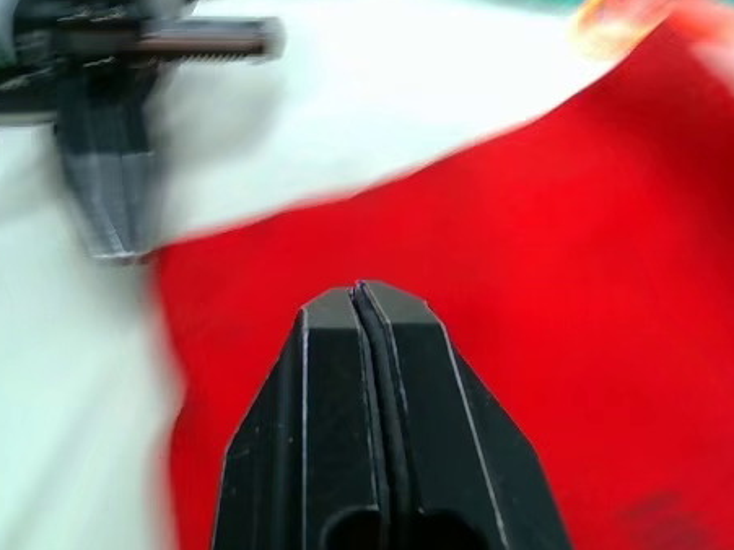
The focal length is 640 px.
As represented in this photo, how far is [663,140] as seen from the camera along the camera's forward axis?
205mm

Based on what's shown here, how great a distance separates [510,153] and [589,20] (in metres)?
0.126

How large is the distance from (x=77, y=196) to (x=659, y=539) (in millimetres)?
163

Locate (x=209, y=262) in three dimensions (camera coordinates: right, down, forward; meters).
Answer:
(-0.049, -0.004, 0.194)

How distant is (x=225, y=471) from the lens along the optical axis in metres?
0.062

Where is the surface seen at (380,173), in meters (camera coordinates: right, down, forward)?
(0.004, -0.036, 0.225)

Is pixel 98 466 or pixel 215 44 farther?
pixel 215 44

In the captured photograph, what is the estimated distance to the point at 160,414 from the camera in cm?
16.0

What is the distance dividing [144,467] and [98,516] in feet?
0.048

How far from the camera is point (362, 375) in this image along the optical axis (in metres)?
0.068

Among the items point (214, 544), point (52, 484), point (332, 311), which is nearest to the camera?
point (214, 544)

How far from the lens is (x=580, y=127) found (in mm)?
221

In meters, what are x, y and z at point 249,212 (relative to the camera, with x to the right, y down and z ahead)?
(-0.040, -0.021, 0.217)

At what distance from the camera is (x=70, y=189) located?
0.178 metres

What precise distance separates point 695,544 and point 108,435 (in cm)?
13.2

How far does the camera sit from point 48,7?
195mm

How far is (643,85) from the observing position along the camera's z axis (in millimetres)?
217

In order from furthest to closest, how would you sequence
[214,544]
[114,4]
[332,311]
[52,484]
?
[114,4] → [52,484] → [332,311] → [214,544]

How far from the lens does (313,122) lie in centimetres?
26.1

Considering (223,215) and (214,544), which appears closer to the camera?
(214,544)

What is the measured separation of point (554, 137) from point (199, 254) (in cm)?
12.4

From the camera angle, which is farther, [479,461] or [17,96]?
[17,96]
